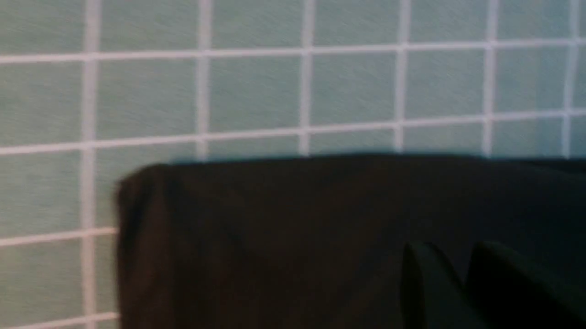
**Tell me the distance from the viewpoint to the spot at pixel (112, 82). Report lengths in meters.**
About 0.181 m

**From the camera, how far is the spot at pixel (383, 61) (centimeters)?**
About 20.1 cm

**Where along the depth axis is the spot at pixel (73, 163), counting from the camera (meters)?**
About 0.180 m

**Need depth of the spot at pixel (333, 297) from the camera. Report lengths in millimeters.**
About 204 mm

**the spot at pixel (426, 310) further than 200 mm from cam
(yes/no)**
No

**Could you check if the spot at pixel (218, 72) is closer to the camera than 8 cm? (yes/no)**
No

